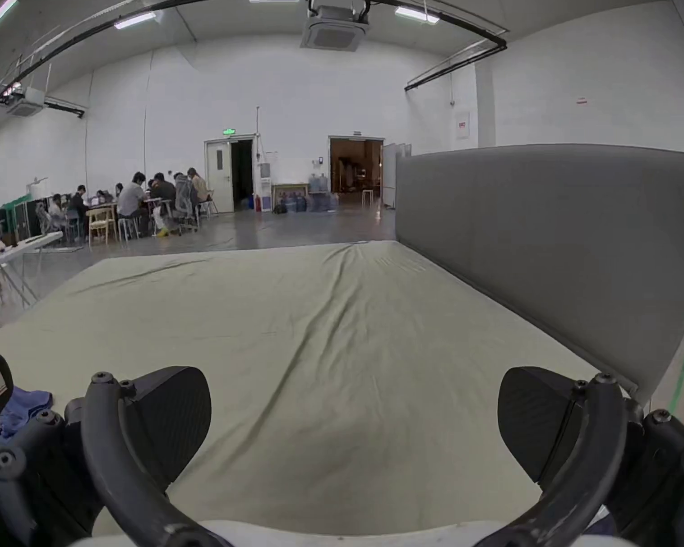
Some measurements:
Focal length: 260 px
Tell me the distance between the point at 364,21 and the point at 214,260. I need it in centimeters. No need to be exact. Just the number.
405
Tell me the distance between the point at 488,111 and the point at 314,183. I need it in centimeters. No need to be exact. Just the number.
579
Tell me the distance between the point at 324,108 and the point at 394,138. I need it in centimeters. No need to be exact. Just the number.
229
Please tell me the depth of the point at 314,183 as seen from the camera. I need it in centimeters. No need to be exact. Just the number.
649
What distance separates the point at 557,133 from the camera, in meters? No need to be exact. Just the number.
4.04
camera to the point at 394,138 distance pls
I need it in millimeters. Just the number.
6832
